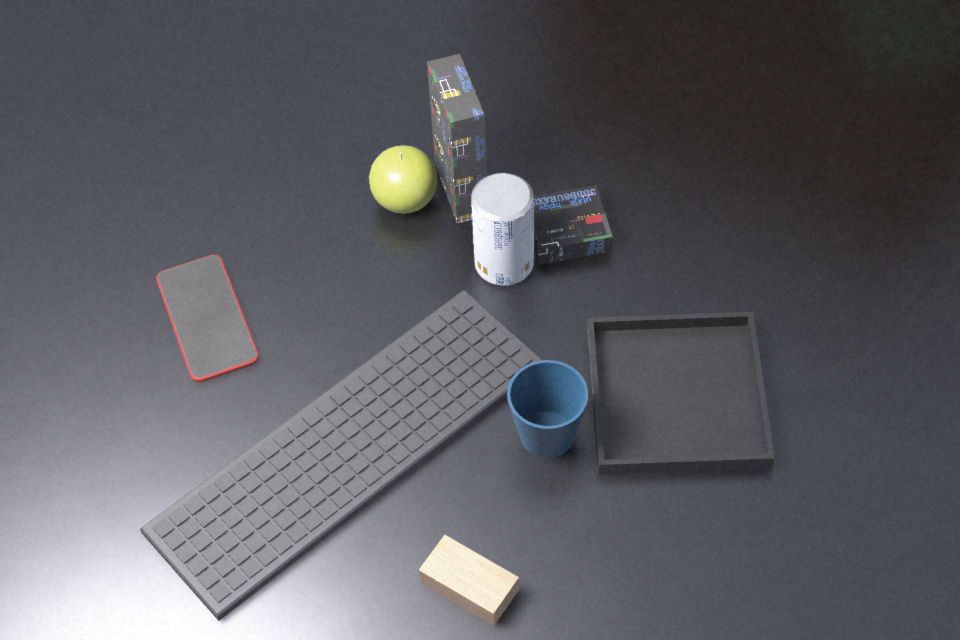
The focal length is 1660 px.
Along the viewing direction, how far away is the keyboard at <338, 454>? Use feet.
6 ft
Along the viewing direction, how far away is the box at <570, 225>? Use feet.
6 ft
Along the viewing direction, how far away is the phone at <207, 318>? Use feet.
6 ft
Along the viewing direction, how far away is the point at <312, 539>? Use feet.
5 ft
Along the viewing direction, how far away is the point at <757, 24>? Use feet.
7 ft
